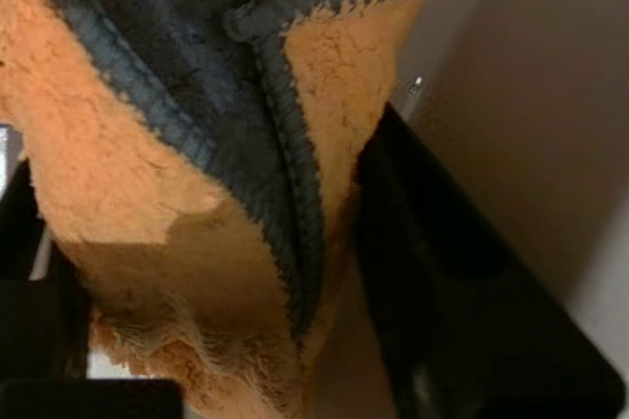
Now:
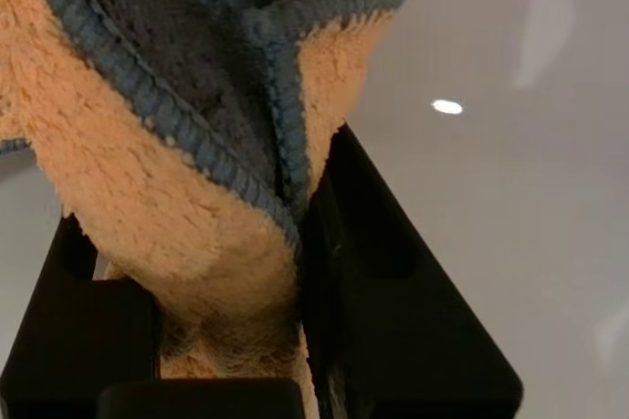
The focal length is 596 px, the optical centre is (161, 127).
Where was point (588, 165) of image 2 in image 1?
out of view
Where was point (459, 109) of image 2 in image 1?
out of view
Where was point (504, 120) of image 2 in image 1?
out of view
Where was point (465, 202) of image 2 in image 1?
out of view
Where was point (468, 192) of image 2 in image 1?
out of view
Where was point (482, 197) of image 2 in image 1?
out of view
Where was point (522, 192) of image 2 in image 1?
out of view
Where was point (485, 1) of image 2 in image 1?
out of view
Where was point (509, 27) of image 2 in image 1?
out of view
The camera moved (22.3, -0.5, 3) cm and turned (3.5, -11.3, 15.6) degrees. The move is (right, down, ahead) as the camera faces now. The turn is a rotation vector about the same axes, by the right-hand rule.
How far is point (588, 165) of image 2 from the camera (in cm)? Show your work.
In image 1: out of view, so can't triangulate
Depth by eye ~ 13.3 cm
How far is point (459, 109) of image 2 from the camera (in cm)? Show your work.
In image 1: out of view, so can't triangulate
Depth by eye ~ 13.3 cm
